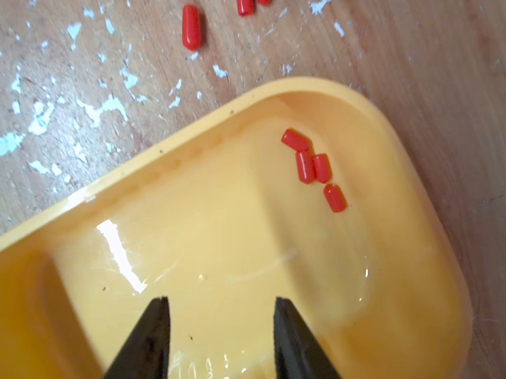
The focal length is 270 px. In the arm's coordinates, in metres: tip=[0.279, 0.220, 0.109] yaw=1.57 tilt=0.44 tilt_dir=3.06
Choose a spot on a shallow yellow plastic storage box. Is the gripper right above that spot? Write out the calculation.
Shallow yellow plastic storage box: at (202, 225)
Going straight down, the gripper lands at: (226, 237)
Offset right in the picture ~ -0.017 m
Offset up in the picture ~ 0.008 m
Picture right, in the arm's axes = (cos(yaw), sin(yaw)) = (cos(1.57), sin(1.57)) = (0.001, 1.000)
Picture up, in the arm's axes = (-sin(yaw), cos(yaw)) = (-1.000, 0.001)
Move = offset right * picture right + offset up * picture up = -0.017 * (0.001, 1.000) + 0.008 * (-1.000, 0.001) = (-0.008, -0.017) m
Target = tip + move = (0.279, 0.220) + (-0.008, -0.017) = (0.271, 0.203) m
Length of the move = sqrt((-0.008)**2 + (-0.017)**2) = 0.019 m
Lined up (within 0.02 m)? 0.019 < 0.02, so yes
